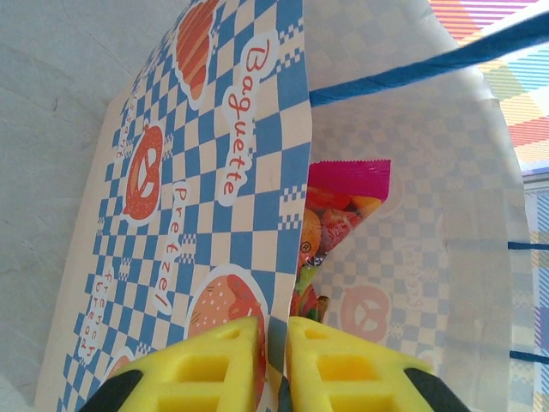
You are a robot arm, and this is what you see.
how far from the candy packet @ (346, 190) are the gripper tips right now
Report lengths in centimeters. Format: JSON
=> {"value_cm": 14.5}
